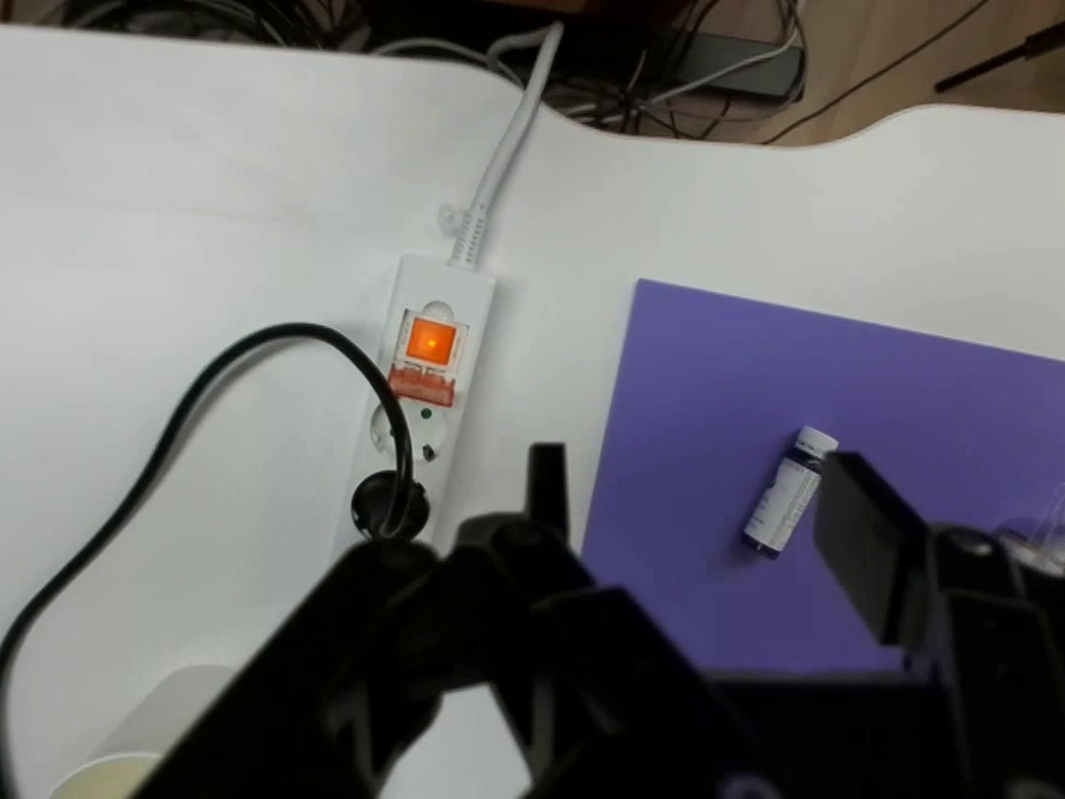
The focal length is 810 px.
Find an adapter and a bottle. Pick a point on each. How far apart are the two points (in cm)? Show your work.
Adapter: at (435, 448), depth ≈ 43.1 cm
Bottle: at (785, 498), depth ≈ 46.9 cm
Offset in the image plane ≈ 19.9 cm
Depth offset = 46.9 - 43.1 = 3.8 cm
Distance = sqrt(offset in the image plane^2 + depth offset^2) = sqrt(19.9^2 + 3.8^2) = 20.3 cm
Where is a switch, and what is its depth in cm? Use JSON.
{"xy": [432, 343], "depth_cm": 42.5}
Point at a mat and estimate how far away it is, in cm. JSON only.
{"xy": [702, 412], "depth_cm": 47.6}
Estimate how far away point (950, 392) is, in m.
0.498
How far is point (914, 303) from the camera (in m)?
0.487
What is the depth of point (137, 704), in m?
0.452
